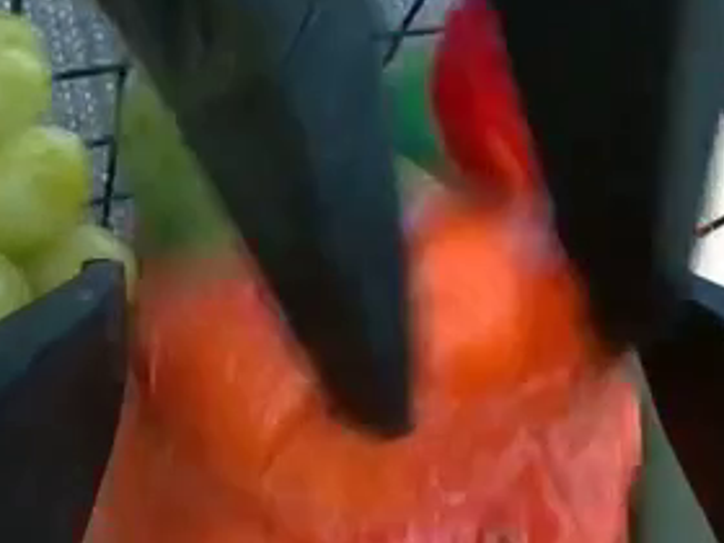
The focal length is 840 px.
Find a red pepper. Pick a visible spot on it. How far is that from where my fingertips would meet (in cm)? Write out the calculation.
Where the fingertips would meet: pixel (398, 292), depth ≈ 10.9 cm
Red pepper: pixel (471, 89), depth ≈ 11.6 cm
Forward = object depth - fingertip depth = 11.6 - 10.9 = 0.7 cm
Right of the fingertips ≈ 1.1 cm
Down from the fingertips ≈ -2.7 cm
Total distance = √(forward² + right² + down²) = √(0.7² + 1.1² + (-2.7)²) = 3.0 cm
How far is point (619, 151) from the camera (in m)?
0.096
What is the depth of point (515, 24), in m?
0.110
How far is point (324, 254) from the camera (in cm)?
7.7
